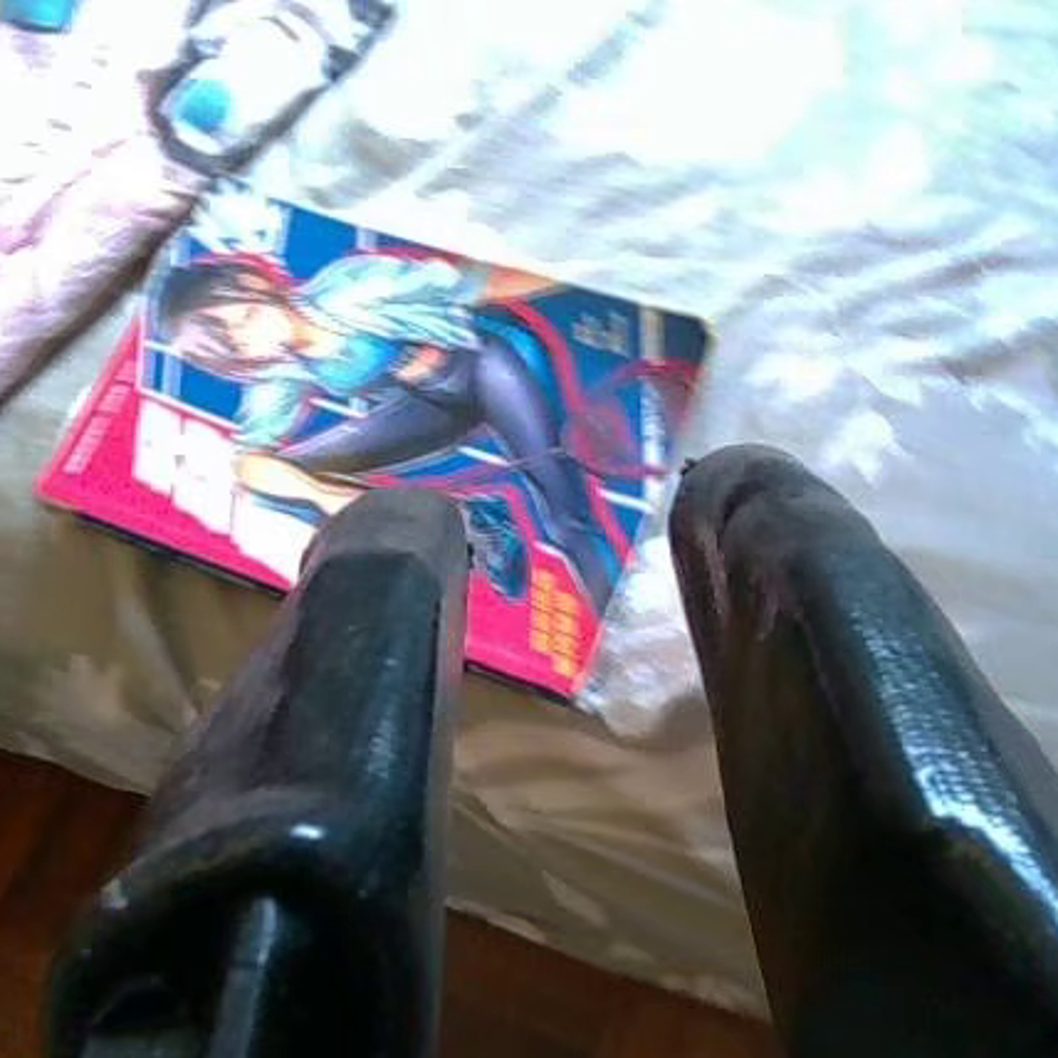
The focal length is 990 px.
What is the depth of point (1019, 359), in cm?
37.7
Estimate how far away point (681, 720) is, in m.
0.330
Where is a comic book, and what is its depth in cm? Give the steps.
Pixel: (310, 359)
Opposite edges: (133, 325), (646, 515)
Apparent size = sqrt((646 - 133)^2 + (515 - 325)^2) = 547 px
Physical size: about 20.7 cm
Distance = focal length * physical size / apparent size = 990 * 20.7 / 547 = 37.5 cm
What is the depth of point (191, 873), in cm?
6.3
